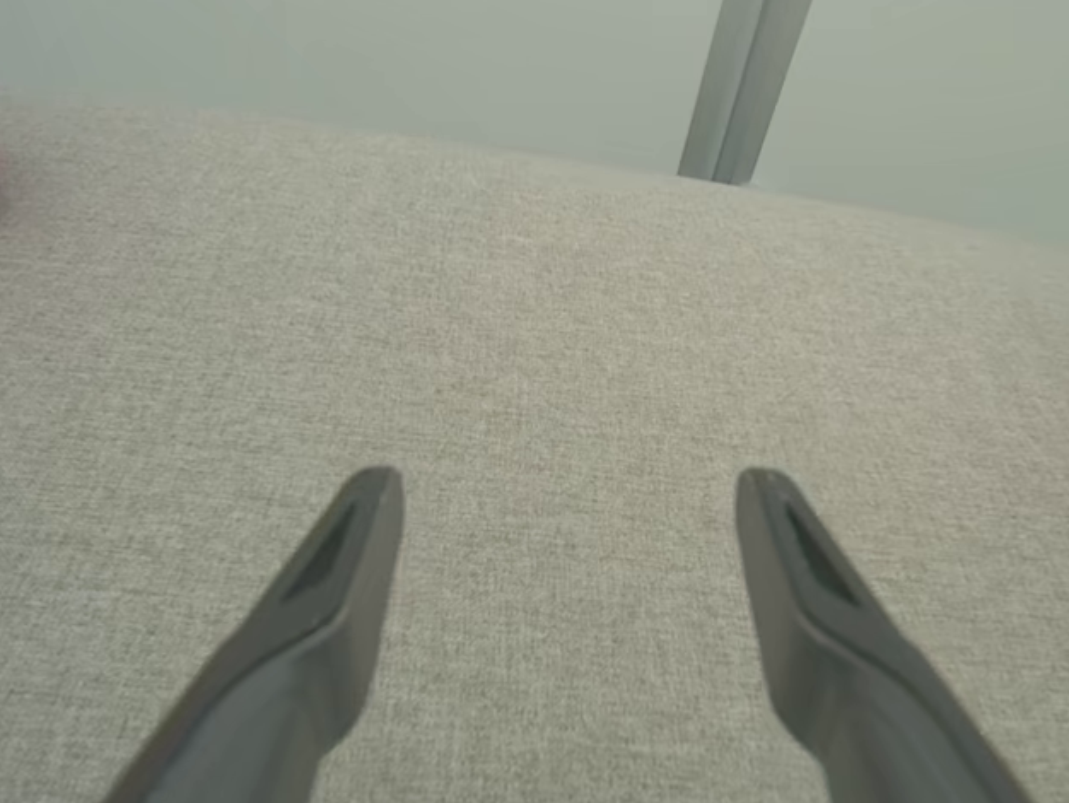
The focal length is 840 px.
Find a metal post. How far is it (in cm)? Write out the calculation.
Pixel: (764, 12)
Endpoints: (720, 4), (803, 27)
Span in pixels = √((803 - 720)² + (27 - 4)²) = 86 px
Physical span ≈ 7.1 cm
Depth = focal length · physical span / span in pixels = 840 · 7.1 / 86 = 69.3 cm
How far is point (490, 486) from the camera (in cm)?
21.3
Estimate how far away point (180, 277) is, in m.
0.261
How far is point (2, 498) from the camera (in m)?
0.189
